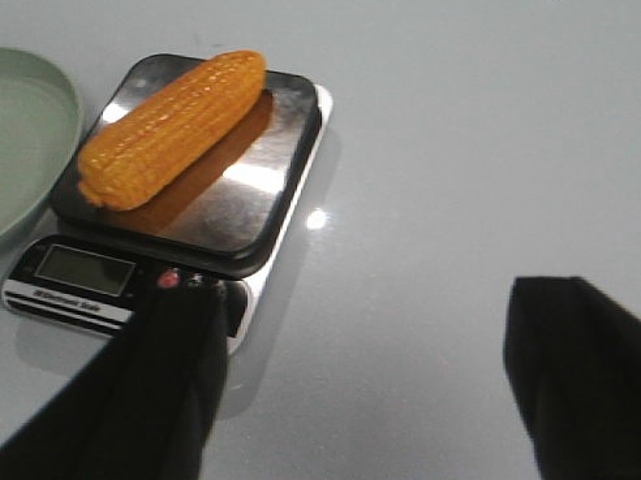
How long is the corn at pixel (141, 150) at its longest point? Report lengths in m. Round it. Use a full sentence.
The actual length of the corn at pixel (141, 150) is close to 0.13 metres.
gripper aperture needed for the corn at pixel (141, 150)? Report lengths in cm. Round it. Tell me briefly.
The corn at pixel (141, 150) measures 4 centimetres across.
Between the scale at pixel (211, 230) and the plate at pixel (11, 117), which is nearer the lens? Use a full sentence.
Between the plate at pixel (11, 117) and the scale at pixel (211, 230), the one that comes first in depth is the scale.
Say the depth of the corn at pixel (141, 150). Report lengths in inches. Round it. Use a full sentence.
Looking through the camera, the corn at pixel (141, 150) is about 14 inches away.
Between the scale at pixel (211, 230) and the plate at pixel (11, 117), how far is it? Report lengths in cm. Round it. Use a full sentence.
distance from the plate at pixel (11, 117) to the scale at pixel (211, 230) is roughly 21 centimetres
